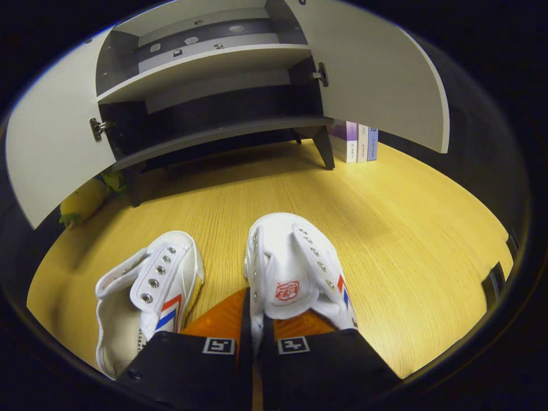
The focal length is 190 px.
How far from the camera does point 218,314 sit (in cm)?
9.5

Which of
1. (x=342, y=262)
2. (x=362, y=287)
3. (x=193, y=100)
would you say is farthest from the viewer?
(x=193, y=100)

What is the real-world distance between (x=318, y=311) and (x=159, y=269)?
13.2cm

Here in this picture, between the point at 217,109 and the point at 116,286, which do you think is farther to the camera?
the point at 217,109

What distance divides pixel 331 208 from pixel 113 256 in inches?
15.35

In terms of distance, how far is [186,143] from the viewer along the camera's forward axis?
0.951 ft

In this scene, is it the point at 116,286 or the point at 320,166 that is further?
the point at 320,166

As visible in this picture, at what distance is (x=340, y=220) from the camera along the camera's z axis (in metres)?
0.25

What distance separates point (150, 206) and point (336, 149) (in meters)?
0.50

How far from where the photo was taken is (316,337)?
0.06m

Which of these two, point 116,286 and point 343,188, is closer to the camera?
point 116,286

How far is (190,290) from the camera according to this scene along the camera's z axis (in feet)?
0.47

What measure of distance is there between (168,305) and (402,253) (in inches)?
10.08

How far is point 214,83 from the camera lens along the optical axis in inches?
17.71

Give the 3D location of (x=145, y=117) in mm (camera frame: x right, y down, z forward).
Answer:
(-419, -344, 436)

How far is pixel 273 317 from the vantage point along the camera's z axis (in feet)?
0.31

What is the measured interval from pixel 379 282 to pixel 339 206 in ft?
0.50

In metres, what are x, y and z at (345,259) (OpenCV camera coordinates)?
(0.084, 0.069, 0.192)

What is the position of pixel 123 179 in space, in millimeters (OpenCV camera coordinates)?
(-354, -75, 323)

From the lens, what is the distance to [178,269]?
14.2 centimetres

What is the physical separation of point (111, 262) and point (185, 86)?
611 mm

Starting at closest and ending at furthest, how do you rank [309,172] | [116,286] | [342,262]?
[116,286]
[342,262]
[309,172]

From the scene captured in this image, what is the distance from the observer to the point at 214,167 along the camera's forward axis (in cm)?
50.4
